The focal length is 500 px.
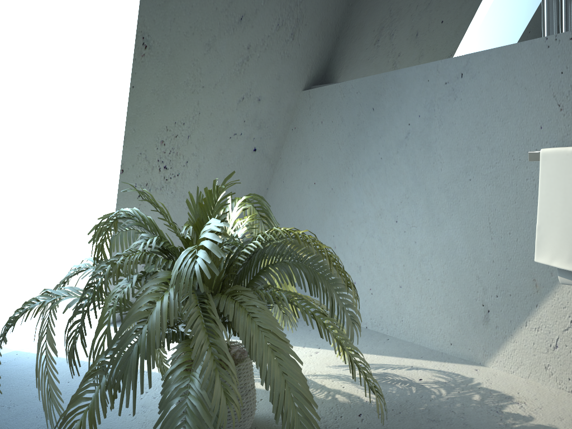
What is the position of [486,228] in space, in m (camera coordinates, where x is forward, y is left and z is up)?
(1.90, -0.77, -0.05)

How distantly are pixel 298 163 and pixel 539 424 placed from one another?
5.46 ft

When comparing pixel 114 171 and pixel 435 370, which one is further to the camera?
pixel 114 171

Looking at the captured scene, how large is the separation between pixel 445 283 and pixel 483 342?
27 centimetres

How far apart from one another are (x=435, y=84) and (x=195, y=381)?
146cm

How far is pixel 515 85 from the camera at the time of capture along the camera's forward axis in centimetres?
172

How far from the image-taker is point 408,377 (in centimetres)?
196

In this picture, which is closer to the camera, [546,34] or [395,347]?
[546,34]

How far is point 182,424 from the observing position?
44.0 inches

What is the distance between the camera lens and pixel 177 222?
8.96 feet

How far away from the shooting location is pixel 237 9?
6.83ft

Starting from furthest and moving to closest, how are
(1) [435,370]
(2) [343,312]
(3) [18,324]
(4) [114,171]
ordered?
(3) [18,324] → (4) [114,171] → (1) [435,370] → (2) [343,312]

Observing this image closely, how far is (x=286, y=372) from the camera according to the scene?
130cm

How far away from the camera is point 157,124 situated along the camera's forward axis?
223 cm

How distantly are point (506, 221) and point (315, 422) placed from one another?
104 centimetres

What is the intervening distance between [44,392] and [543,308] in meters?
1.75

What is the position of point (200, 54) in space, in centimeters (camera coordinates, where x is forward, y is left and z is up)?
(212, 37, 69)

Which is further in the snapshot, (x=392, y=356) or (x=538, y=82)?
(x=392, y=356)

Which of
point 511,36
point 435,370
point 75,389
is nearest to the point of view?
point 511,36

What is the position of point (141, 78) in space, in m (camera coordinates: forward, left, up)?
(2.04, 0.60, 0.56)

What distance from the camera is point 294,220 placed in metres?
2.85

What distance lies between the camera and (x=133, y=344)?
125 cm

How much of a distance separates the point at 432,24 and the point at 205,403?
5.72 ft
